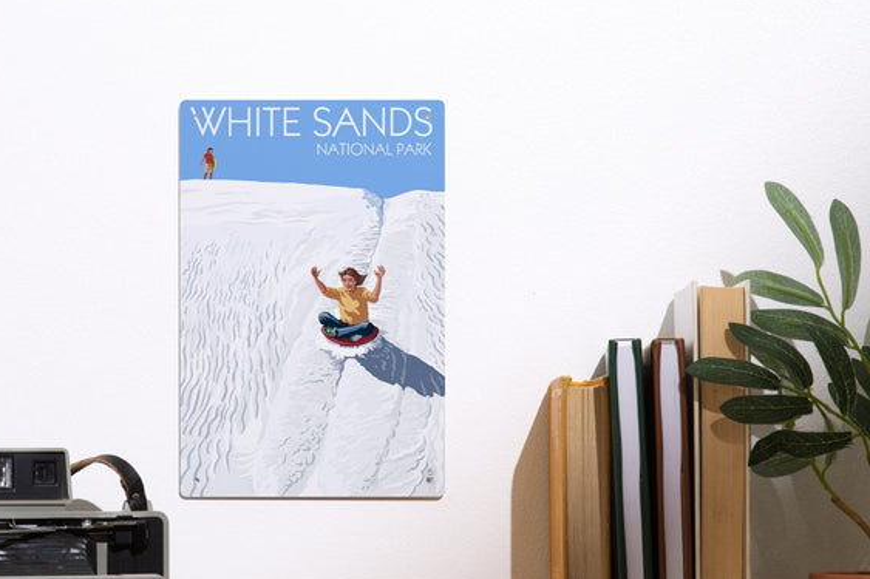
1. Can you estimate how long the poster print is (metres)?
0.232 m
2. 0.2 m of clearance, enough for the poster print? Return a boolean.
true
3. the depth at the poster print (metres)?
1.068 m
4. How far is the book stack from where the picture was taken (metres)?
0.976 m
5. need distance the leaning book at (580, 547) to the poster print at (312, 297)
In metres, please.
0.219 m
